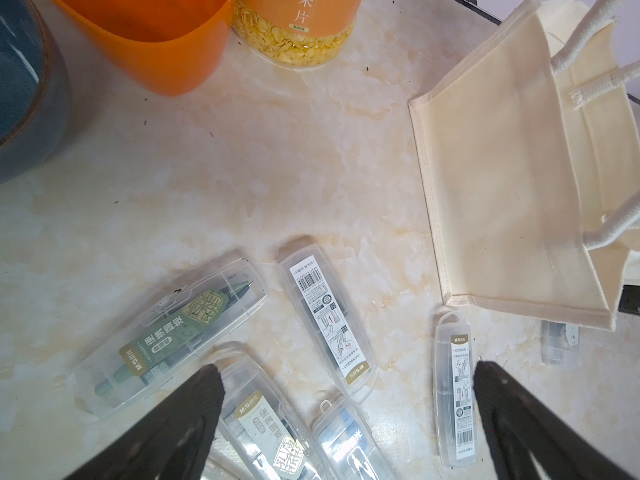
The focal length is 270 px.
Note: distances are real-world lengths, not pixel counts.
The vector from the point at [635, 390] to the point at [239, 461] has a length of 58cm.
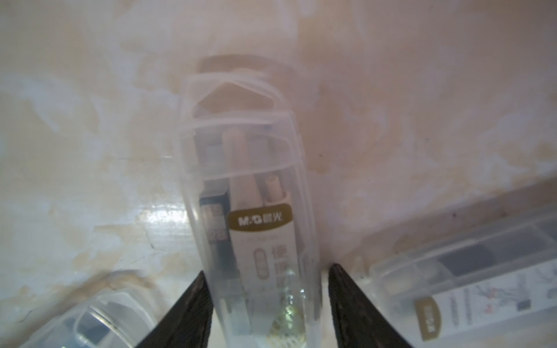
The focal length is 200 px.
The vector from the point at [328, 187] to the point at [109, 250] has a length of 11cm.
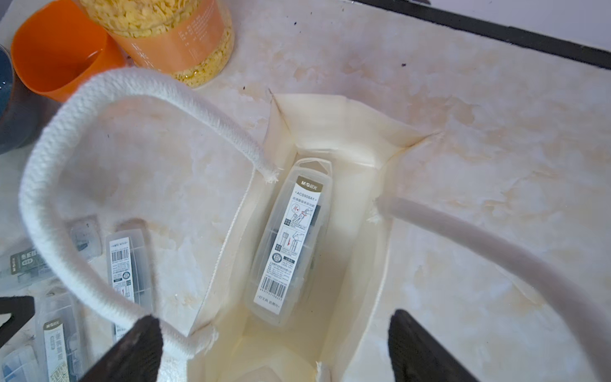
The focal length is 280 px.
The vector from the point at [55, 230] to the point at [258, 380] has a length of 14cm.
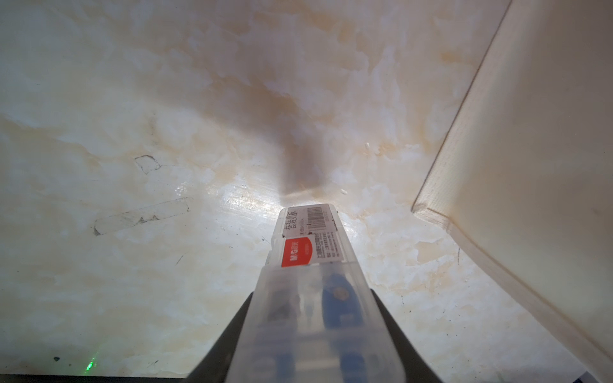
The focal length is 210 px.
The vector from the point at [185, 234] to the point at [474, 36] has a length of 25cm.
